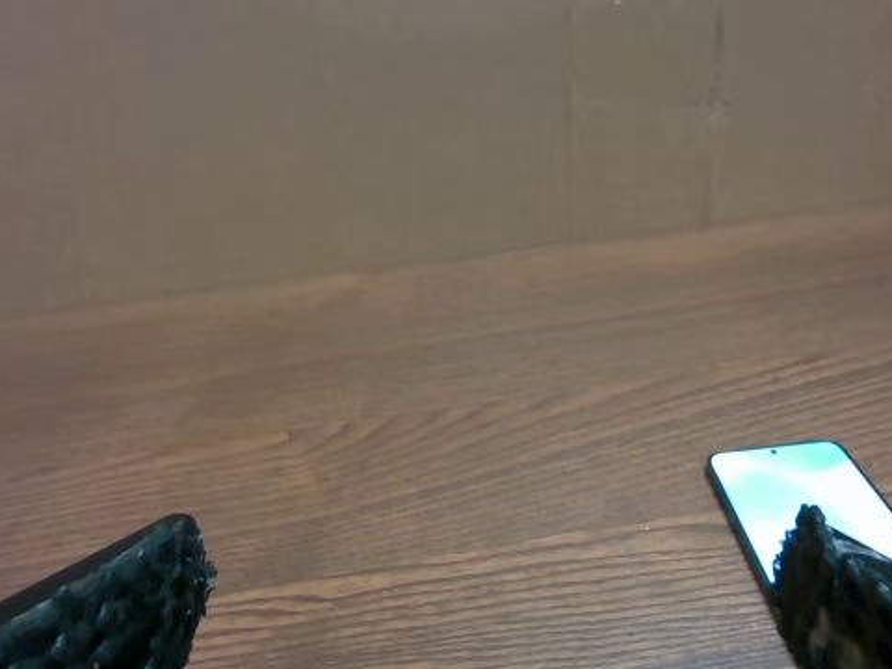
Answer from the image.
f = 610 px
**Question:** Is the separation between the phone and the tool tip below 0.2 m? Return JSON.
**Answer:** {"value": false}

